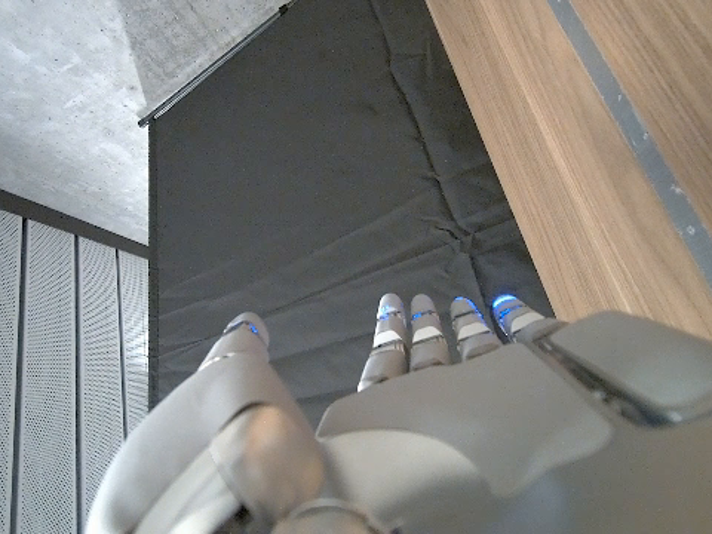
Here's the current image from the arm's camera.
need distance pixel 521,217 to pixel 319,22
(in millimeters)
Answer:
About 748 millimeters.
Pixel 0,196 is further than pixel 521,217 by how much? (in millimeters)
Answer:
by 910 millimeters
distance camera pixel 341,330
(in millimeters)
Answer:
Maybe 647 millimeters.
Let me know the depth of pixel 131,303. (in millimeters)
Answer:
About 1772 millimeters from the camera.
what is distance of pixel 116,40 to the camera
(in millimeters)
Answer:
About 956 millimeters from the camera.
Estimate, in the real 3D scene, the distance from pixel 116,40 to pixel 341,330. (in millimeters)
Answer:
Best guess: 1033 millimeters.
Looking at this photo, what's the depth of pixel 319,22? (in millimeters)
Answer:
That's 884 millimeters.
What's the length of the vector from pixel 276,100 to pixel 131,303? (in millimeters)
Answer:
It comes to 1493 millimeters.
